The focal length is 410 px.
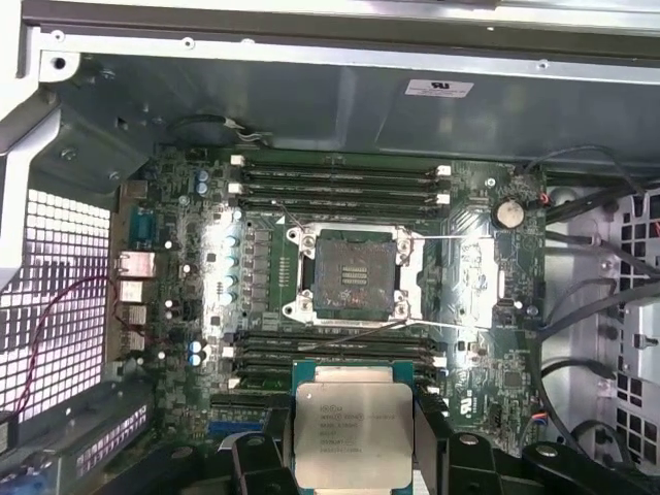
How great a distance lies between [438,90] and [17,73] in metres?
0.18

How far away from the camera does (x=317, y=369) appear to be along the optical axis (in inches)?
5.77

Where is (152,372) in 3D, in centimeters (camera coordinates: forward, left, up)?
(30.0, 13.1, -8.9)

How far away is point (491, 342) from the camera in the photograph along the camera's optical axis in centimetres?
30.5

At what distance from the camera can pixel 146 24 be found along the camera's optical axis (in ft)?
0.51

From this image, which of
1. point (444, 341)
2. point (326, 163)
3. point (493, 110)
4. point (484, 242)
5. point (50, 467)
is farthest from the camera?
point (326, 163)

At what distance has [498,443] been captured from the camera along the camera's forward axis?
302mm

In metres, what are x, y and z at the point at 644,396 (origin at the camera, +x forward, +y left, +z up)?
(0.286, -0.223, -0.102)

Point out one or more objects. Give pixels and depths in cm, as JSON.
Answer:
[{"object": "cpu", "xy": [354, 432], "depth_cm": 14.3}, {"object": "square socket", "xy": [356, 272], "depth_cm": 30.2}]

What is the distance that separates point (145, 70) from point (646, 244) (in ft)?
1.11

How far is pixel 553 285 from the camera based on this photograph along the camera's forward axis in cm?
32.1

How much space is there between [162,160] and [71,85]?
13.7 centimetres

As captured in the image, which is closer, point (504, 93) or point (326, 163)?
point (504, 93)

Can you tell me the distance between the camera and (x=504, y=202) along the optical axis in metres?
0.30

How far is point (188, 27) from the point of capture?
0.512ft

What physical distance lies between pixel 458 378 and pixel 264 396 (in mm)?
144

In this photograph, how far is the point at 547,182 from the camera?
32.4cm

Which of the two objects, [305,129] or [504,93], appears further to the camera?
[305,129]
